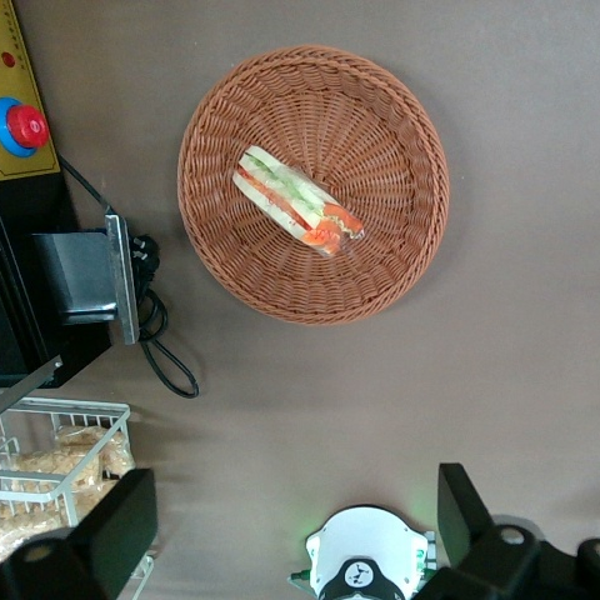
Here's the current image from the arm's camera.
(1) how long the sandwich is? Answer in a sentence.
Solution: The estimated length of the sandwich is 5.6 inches.
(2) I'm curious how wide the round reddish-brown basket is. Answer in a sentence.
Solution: The round reddish-brown basket measures 11.5 inches across.
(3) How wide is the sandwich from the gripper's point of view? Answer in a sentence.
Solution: The true width of the sandwich is 2.1 inches.
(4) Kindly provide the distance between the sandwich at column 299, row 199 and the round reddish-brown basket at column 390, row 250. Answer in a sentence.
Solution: In the real scene, the sandwich and the round reddish-brown basket are separated by 5.7 inches, point to point.
